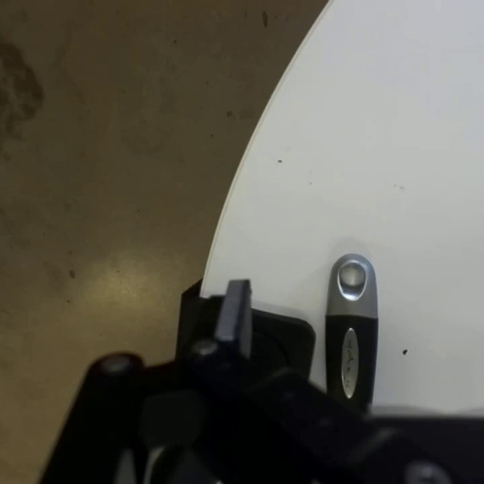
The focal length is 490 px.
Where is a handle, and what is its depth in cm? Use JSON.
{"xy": [351, 330], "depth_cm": 26.9}
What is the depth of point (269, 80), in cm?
100.6
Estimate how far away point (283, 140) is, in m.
0.277
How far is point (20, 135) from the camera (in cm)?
112.6
